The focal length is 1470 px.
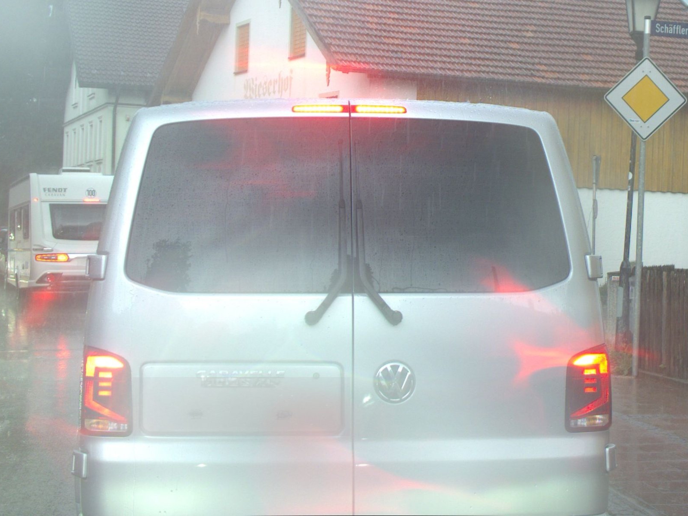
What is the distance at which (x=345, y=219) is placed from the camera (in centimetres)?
474

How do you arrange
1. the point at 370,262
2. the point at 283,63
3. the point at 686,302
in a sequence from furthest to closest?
the point at 283,63 > the point at 686,302 > the point at 370,262

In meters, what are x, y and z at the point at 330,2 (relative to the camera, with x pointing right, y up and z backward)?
(-0.29, 5.60, -32.51)

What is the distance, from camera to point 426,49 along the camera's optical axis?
3148 cm

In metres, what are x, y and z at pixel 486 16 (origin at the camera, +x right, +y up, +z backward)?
(3.26, 5.51, -33.71)

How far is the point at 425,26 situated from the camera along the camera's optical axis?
3241cm

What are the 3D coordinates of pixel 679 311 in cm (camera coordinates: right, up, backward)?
(320, -50, -1400)

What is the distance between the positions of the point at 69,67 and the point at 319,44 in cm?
3480

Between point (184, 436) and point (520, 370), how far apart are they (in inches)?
43.2

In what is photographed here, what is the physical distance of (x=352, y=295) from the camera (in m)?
4.68

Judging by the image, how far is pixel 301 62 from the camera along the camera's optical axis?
35182 mm

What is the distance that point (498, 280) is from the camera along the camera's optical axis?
15.6ft

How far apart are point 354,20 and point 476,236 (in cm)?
2772

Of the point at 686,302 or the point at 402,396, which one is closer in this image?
the point at 402,396

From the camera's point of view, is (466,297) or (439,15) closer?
(466,297)

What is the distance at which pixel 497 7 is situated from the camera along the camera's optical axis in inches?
1345

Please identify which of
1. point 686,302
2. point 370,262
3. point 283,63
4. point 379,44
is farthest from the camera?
point 283,63

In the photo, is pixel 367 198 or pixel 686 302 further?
pixel 686 302

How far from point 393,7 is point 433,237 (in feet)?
94.4

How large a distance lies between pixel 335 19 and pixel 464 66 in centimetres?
300

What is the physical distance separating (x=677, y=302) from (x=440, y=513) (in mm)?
9621

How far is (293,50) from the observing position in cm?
3568

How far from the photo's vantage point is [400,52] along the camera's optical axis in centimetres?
3110
